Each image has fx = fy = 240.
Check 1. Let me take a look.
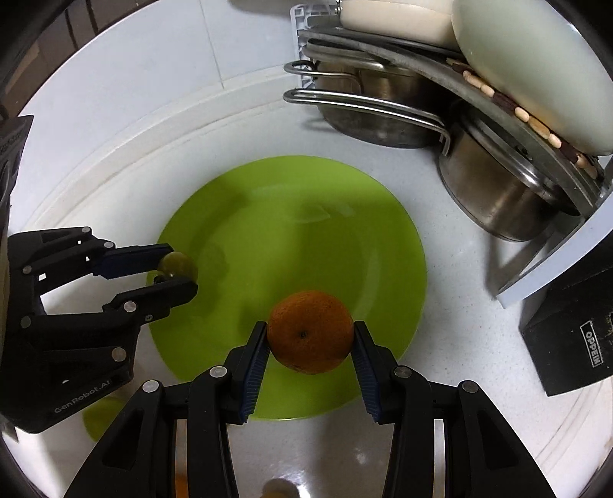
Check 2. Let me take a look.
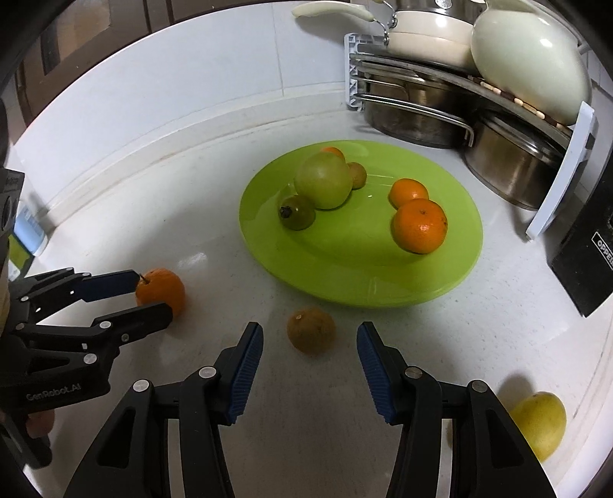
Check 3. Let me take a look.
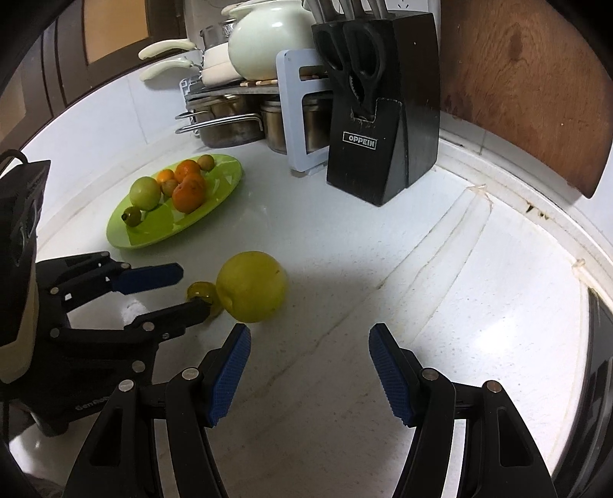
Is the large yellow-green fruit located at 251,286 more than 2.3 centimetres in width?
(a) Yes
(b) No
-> (a) Yes
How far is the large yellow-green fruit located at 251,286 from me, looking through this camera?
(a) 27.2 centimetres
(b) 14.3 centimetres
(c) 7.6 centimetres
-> (b) 14.3 centimetres
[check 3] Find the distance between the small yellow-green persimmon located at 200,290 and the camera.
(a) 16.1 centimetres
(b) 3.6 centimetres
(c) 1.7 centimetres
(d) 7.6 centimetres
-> (a) 16.1 centimetres
